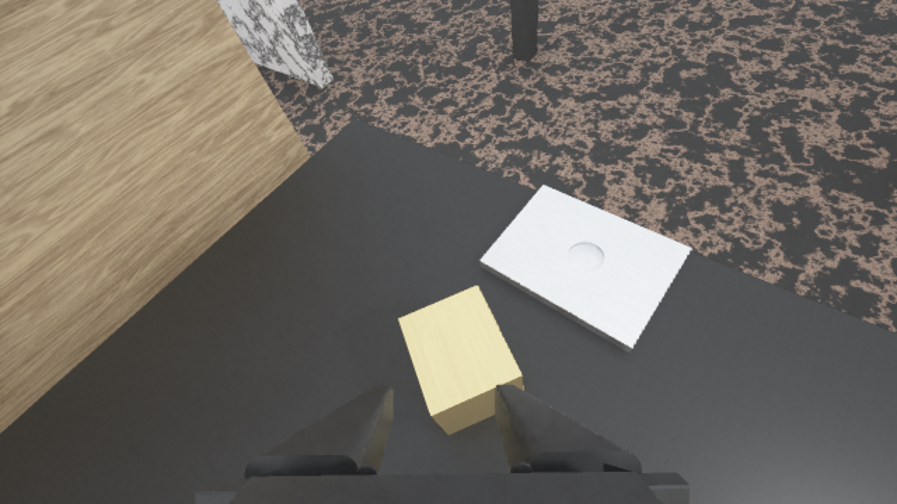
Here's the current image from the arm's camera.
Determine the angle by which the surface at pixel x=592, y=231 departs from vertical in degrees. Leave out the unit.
90
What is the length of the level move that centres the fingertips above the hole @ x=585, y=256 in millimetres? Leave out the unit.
165
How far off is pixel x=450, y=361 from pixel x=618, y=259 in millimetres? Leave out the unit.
161
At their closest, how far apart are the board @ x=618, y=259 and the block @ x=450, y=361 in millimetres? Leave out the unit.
38
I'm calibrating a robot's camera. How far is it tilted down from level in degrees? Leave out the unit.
55
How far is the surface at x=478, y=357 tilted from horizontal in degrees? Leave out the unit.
0
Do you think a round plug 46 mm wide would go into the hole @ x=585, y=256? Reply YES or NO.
NO
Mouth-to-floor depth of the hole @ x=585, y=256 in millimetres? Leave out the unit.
4
